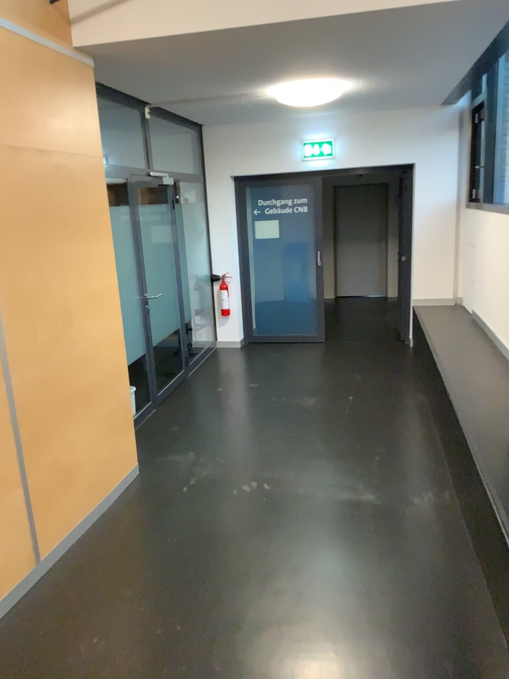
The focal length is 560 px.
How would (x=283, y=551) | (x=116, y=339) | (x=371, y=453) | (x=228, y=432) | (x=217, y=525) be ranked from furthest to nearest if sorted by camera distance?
(x=228, y=432)
(x=371, y=453)
(x=116, y=339)
(x=217, y=525)
(x=283, y=551)

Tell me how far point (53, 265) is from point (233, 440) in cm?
202

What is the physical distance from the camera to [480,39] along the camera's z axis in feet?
10.6

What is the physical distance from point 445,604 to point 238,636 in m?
0.88

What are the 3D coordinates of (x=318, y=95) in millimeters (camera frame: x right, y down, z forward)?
(517, -1888, 4469)

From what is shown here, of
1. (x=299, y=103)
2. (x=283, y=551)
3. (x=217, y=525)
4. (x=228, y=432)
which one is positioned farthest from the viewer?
(x=299, y=103)

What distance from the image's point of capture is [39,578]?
2.58m

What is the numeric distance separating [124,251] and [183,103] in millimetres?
1394

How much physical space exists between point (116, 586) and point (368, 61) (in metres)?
3.34

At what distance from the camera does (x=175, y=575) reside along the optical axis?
2.61 m

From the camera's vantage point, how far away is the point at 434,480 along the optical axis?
3.46m

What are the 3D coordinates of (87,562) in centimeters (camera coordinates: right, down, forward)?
(-81, 113, 274)

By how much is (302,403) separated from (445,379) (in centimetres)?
139

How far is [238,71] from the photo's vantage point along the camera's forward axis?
11.8 ft

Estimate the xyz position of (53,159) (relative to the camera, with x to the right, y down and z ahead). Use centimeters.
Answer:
(-98, -85, 274)

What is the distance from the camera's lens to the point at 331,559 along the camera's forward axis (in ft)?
8.84

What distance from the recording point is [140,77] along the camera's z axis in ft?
12.2

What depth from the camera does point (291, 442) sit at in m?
4.11

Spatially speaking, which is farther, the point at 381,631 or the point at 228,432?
the point at 228,432

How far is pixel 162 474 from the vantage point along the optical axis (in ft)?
12.2

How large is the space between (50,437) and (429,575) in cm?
190

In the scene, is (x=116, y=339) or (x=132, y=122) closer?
(x=116, y=339)

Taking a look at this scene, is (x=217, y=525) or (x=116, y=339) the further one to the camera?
(x=116, y=339)
